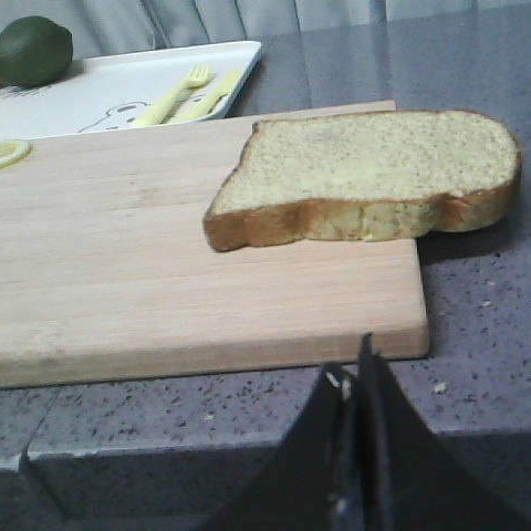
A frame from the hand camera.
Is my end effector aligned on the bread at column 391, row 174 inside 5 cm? yes
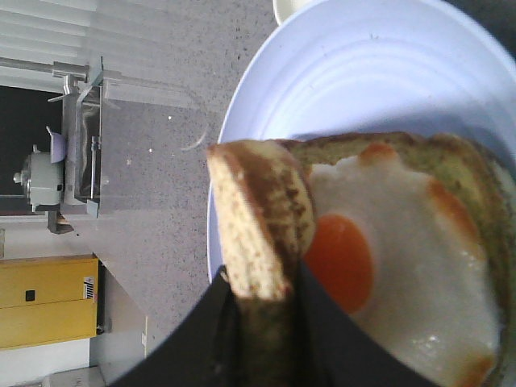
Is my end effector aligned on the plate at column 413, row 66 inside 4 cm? no
